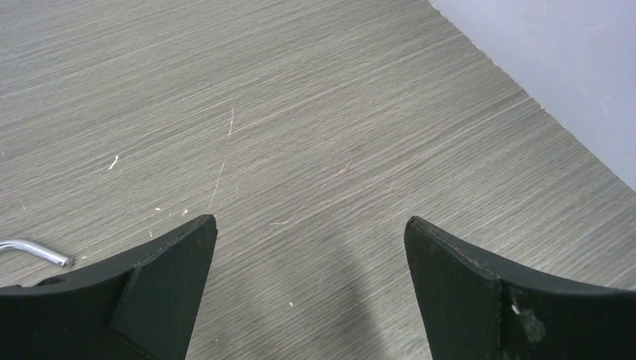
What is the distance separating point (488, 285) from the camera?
0.257ft

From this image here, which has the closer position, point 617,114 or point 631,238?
point 631,238

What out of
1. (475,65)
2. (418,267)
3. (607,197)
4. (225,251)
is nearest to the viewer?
(418,267)

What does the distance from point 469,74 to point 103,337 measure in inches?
12.28

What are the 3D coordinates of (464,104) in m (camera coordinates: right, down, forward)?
(0.126, -0.066, 0.270)

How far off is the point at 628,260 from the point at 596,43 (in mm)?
154

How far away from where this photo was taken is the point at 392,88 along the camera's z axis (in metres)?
0.276

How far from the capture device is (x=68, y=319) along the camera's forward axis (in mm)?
61

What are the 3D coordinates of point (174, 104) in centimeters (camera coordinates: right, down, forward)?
(-11.5, -6.5, 26.5)

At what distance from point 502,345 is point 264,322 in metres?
0.147

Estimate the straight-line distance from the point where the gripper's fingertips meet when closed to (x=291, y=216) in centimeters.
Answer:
7.5

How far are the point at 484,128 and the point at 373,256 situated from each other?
0.470 feet

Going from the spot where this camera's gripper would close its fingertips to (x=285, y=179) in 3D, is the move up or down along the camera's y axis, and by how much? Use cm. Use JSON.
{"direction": "up", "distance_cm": 2.1}

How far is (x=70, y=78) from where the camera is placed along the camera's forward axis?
0.278m

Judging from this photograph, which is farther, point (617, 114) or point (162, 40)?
point (162, 40)

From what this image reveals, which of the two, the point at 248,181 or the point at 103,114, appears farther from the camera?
the point at 103,114

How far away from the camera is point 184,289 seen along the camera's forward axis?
11.4 centimetres

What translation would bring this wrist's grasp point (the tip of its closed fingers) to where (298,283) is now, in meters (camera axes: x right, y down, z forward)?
(-0.007, 0.044, 0.054)

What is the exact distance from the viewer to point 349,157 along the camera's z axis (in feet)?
0.804

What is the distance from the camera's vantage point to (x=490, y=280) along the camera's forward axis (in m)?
0.078

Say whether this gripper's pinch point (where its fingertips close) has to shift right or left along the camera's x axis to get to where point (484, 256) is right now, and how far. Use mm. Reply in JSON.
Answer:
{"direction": "right", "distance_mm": 53}

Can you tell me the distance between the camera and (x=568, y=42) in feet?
0.816

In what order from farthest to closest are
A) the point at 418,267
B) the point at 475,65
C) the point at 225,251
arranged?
the point at 475,65 > the point at 225,251 > the point at 418,267

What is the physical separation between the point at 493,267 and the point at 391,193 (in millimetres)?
149

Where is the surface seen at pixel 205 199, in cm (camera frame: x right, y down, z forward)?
(-7.6, 1.1, 22.8)

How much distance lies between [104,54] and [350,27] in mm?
228

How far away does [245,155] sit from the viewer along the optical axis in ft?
0.802
